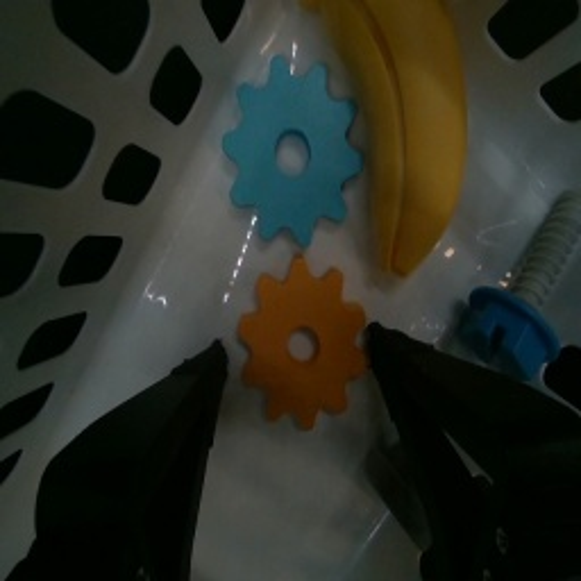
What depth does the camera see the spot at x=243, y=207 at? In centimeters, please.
About 13.9 cm.
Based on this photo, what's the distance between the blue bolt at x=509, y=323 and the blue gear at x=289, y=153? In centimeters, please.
Roughly 9.3 cm.
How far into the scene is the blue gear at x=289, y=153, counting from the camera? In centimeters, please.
It's 13.8 cm away.
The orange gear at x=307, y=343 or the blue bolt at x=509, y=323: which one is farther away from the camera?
I'd go with the orange gear.
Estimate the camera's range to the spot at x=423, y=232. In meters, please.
Roughly 0.122 m.
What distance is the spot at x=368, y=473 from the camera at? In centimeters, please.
Around 15.7 cm.
